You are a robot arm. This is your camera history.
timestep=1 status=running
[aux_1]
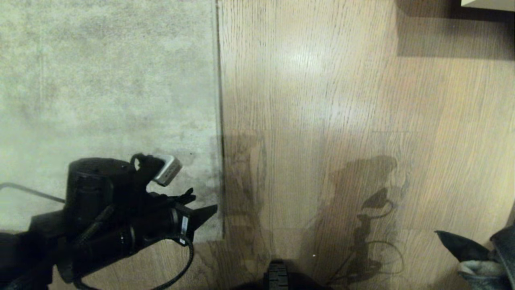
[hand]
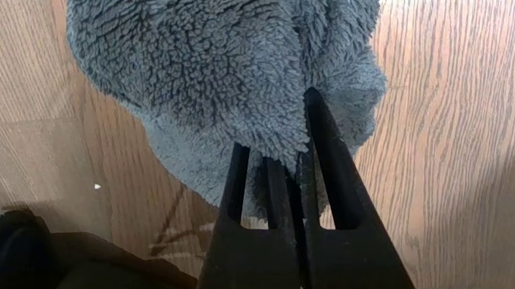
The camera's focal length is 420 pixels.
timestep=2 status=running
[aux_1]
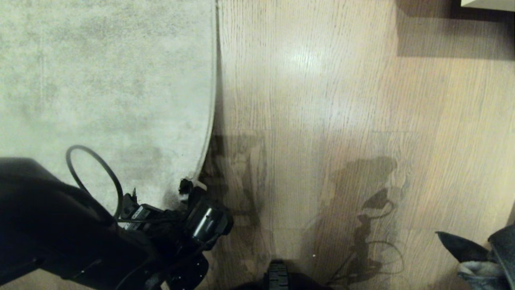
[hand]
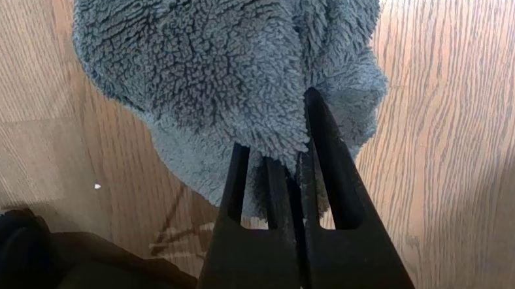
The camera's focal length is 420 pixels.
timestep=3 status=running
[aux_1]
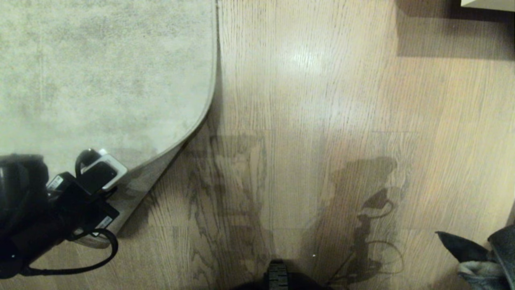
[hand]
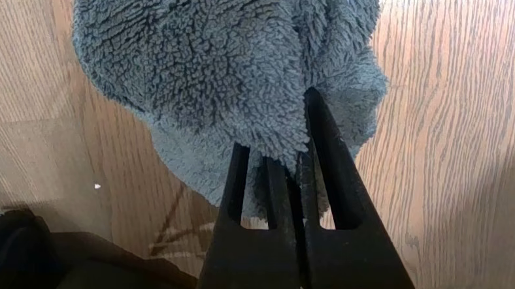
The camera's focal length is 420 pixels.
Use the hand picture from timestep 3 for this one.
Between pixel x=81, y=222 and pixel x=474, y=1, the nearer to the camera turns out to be pixel x=474, y=1.
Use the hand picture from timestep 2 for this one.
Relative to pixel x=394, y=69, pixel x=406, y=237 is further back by 11.2 centimetres.
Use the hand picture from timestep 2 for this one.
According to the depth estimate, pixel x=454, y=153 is 50.5 centimetres from the camera.
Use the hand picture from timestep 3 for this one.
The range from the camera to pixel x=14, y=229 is 48.7 centimetres.
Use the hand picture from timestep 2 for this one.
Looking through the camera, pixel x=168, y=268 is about 57.5 centimetres away.
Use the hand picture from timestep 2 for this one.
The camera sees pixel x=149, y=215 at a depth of 53.7 centimetres.
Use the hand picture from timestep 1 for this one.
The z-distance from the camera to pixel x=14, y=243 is 48.4 centimetres.
